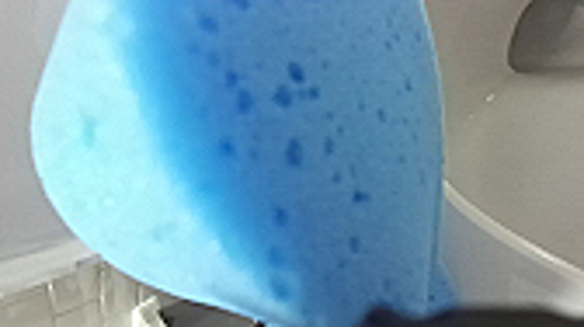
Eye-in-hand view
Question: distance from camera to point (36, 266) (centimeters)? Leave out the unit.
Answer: 51.1

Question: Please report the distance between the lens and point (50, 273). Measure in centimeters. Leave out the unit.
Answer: 52.9

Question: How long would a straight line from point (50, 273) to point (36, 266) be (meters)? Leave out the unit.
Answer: 0.027

